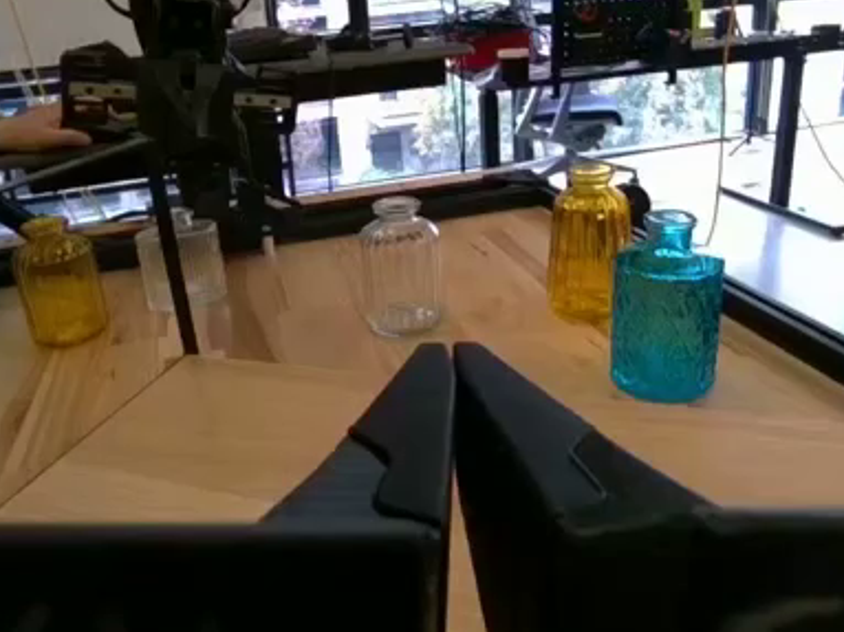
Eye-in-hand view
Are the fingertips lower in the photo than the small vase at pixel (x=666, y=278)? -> Yep.
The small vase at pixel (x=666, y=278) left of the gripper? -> nope
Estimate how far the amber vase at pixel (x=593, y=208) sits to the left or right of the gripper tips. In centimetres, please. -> Should be 14.3 centimetres to the right.
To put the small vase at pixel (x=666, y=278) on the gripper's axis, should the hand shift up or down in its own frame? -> Go down.
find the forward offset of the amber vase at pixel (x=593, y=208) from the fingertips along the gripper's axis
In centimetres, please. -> Around 41.1 centimetres forward.
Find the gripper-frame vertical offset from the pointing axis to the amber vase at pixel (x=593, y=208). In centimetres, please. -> You'd move 10.1 centimetres down.
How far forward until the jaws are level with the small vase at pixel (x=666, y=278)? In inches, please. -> Estimated 11.4 inches.
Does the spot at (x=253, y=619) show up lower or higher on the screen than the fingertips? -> In the picture, the spot at (x=253, y=619) appears lower than the fingertips.
